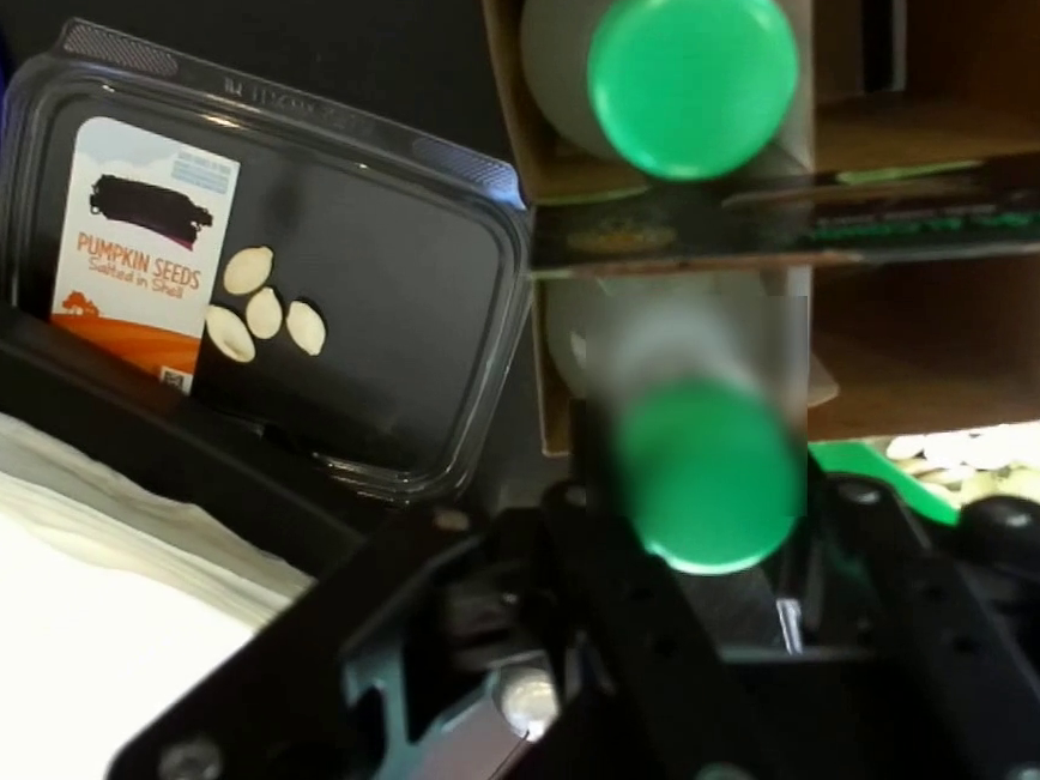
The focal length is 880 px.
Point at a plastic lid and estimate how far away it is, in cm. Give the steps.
Location: (694, 50)
Endpoints: (588, 72), (797, 72)
Span in the image = 797 − 588 = 209 px
Actual span ≈ 2.7 cm
Distance = focal length × actual span / span in the image = 880 × 2.7 / 209 = 11.4 cm
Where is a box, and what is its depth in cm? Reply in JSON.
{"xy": [971, 362], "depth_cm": 19.6}
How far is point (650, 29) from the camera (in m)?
0.116
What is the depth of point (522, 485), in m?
0.319
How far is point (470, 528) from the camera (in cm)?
11.7
